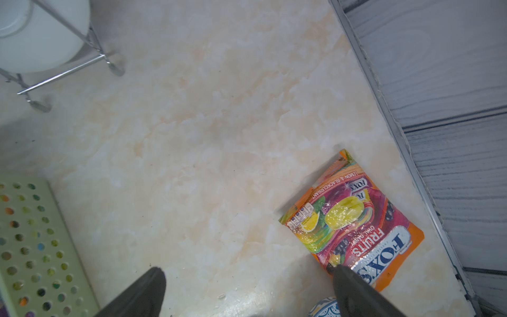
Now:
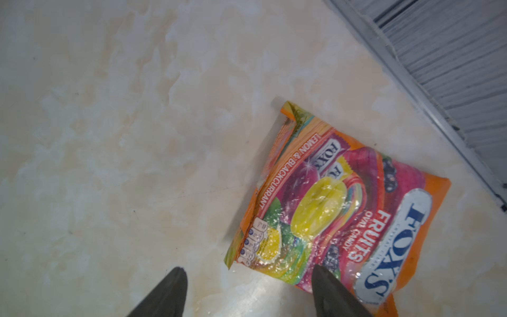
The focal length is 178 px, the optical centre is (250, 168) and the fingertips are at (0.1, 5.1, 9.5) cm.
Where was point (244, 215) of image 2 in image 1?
[298, 199]
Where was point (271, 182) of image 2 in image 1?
[322, 186]
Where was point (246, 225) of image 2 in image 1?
[300, 204]
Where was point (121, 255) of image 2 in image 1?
[216, 192]
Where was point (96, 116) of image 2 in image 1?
[237, 112]
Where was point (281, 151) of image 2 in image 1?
[334, 172]
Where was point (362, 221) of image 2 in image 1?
[367, 230]
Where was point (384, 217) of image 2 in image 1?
[380, 233]
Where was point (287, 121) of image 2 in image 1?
[340, 159]
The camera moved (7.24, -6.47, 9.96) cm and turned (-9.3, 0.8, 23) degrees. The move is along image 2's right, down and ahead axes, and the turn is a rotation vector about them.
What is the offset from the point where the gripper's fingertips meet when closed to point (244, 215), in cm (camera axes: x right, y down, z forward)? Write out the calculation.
Same point in image 1: (298, 199)
Lens distortion: small
Corrected for the turn = (298, 199) rotated by (9.3, -0.8, -23) degrees = (298, 150)
Parallax in y = 150 - 215 = -65 px
Pixels from centre = 150 - 168 = -18 px
Depth = (focal length * move down - pixels from centre * move ahead) / parallax = (178 * (-6.47) - (-18) * 9.96) / (-65) = (-1151.66 - (-179.28)) / (-65) = -972.38 / (-65) = 15.0 cm
Right of the camera: about -0.5 cm
Down from the camera: about 3.6 cm
Offset = (right, down, depth) - fingertips = (-0.5, 3.6, 15.0) - (0.1, 5.1, 9.5) = (-0.6, -1.5, 5.5) cm
Would the fingertips close on that exact spot? no
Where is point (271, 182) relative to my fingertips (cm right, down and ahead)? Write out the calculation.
Same point in image 1: (322, 186)
Lens distortion: small
Corrected for the turn = (322, 186) rotated by (9.3, -0.8, -23) degrees = (315, 129)
Parallax in y = 129 - 182 = -53 px
Pixels from centre = 129 - 168 = -39 px
Depth = (focal length * move down - pixels from centre * move ahead) / parallax = (178 * (-6.47) - (-39) * 9.96) / (-53) = (-1151.66 - (-388.44)) / (-53) = -763.22 / (-53) = 14.4 cm
Right of the camera = (x - centre x) * depth / focal length = (271 - 250) * 14.4 / 178 = 1.7 cm
Down from the camera = (y - centre y) * depth / focal length = (182 - 168) * 14.4 / 178 = 1.1 cm
Offset = (right, down, depth) - fingertips = (1.7, 1.1, 14.4) - (0.1, 5.1, 9.5) = (1.6, -4.0, 4.9) cm
Would the fingertips close on that exact spot? no
